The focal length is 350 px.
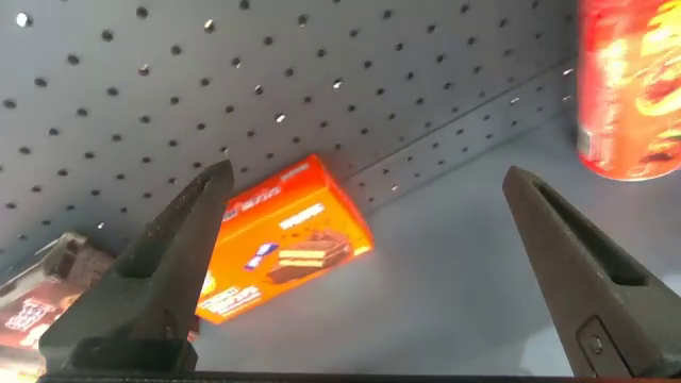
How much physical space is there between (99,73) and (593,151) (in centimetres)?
33.9

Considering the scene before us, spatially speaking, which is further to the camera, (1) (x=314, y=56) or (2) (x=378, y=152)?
(2) (x=378, y=152)

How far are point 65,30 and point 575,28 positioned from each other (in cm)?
33.9

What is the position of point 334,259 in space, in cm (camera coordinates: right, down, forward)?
(-0.6, 5.6, 30.8)

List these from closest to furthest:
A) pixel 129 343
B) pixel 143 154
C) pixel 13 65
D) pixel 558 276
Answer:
pixel 129 343, pixel 558 276, pixel 13 65, pixel 143 154

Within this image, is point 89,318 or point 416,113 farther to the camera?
point 416,113

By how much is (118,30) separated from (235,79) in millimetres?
66

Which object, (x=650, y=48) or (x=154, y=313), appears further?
(x=650, y=48)

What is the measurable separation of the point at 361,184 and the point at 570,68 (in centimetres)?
20.1

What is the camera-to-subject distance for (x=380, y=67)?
247 millimetres

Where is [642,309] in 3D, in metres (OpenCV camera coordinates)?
(0.061, 0.023, 0.071)

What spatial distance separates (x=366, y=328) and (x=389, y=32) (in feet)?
0.72

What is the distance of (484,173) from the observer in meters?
0.32

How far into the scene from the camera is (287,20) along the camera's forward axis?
0.21m

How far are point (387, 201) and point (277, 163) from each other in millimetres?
118

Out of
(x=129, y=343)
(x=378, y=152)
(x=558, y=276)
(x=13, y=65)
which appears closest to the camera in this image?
(x=129, y=343)

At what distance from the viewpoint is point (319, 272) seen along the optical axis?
31.7 centimetres

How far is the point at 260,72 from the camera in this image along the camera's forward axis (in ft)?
0.74

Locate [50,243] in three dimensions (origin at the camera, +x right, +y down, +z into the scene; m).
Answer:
(-0.229, 0.038, 0.270)

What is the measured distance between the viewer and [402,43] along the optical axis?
239mm

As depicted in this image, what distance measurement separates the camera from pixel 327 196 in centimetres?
25.3

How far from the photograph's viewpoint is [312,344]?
283mm

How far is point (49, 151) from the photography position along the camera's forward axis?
8.78 inches
